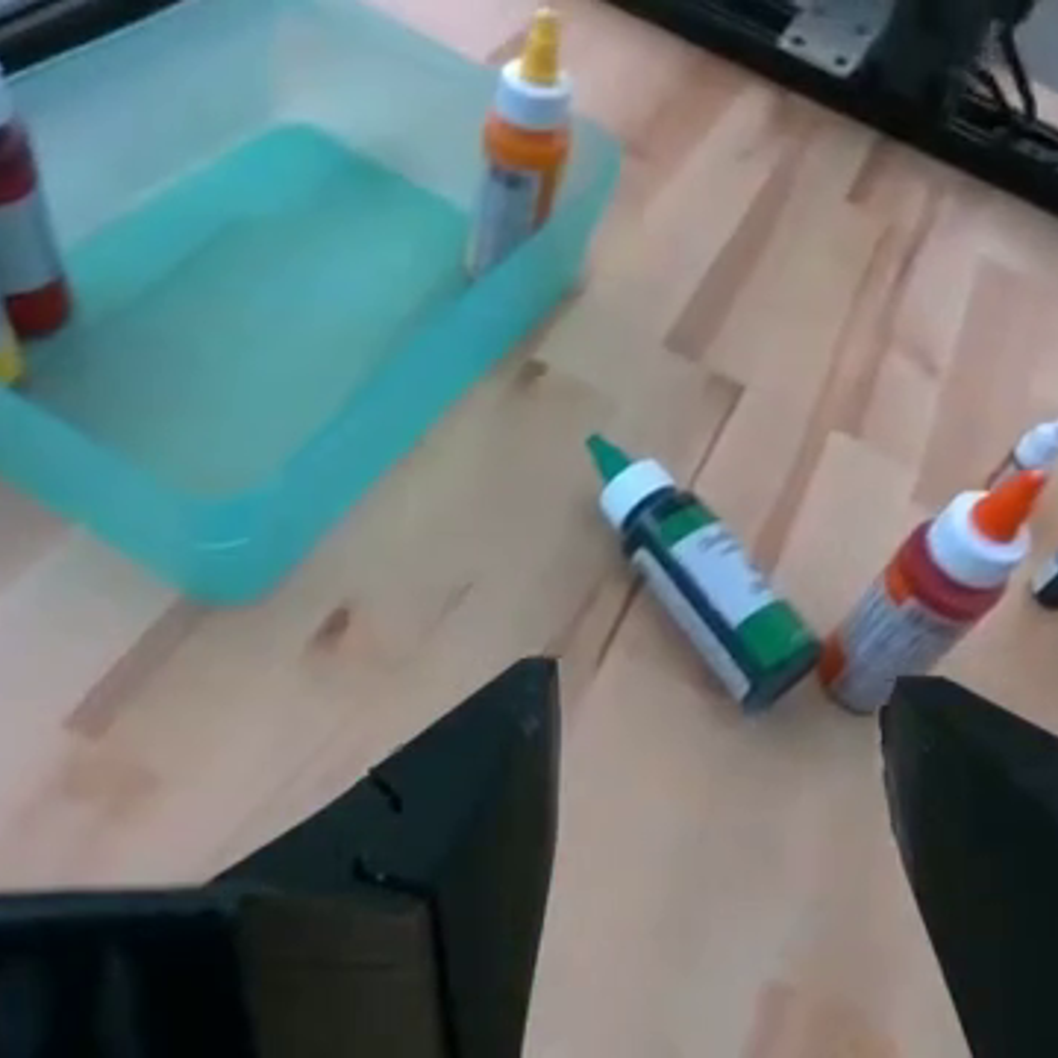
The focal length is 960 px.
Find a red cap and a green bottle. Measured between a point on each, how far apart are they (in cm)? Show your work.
Red cap: at (1006, 504), depth ≈ 27.3 cm
Green bottle: at (745, 630), depth ≈ 31.7 cm
Offset across the image ≈ 8.1 cm
Depth offset = 31.7 - 27.3 = 4.4 cm
Total distance = √(offset across the image² + depth offset²) = √(8.1² + 4.4²) = 9.2 cm
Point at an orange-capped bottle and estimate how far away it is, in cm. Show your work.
Position in the image: (530, 119)
Edges: (482, 139), (567, 149)
Apparent size = √((567 - 482)² + (149 - 139)²) = 86 px
True size ≈ 3.3 cm
Distance = focal length · true size / apparent size = 960 · 3.3 / 86 = 36.8 cm
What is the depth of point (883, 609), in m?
0.308
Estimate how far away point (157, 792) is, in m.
0.270
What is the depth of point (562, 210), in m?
0.378
